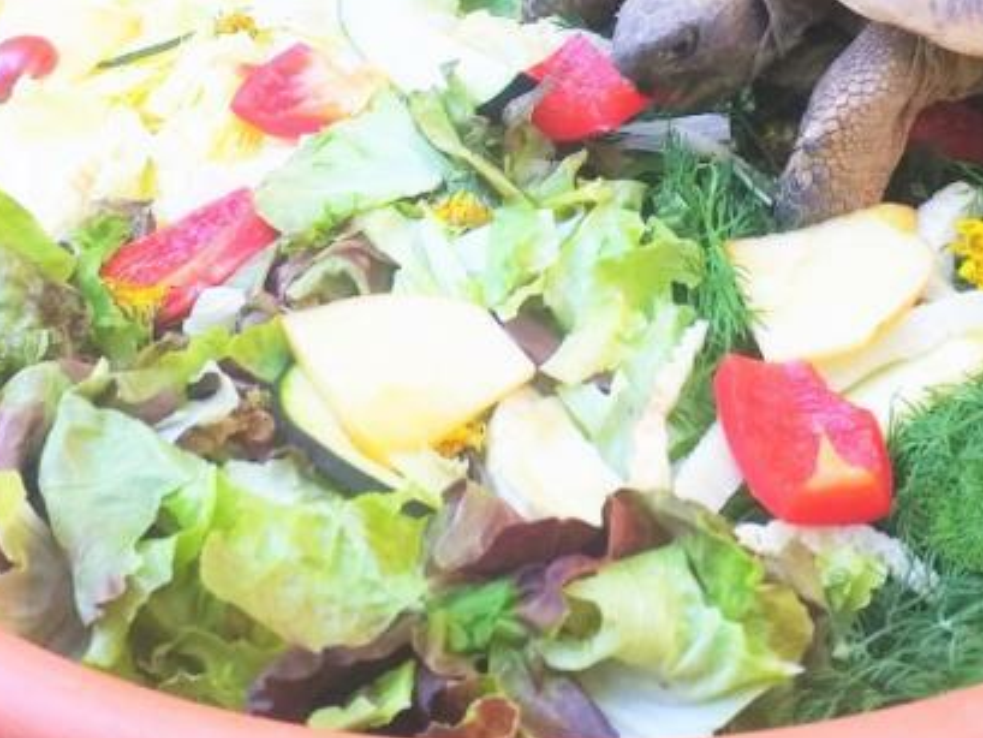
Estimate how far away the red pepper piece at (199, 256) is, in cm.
51.3
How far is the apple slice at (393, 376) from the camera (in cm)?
45.7
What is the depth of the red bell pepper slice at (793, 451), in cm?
43.9
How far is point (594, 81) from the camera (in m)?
0.527
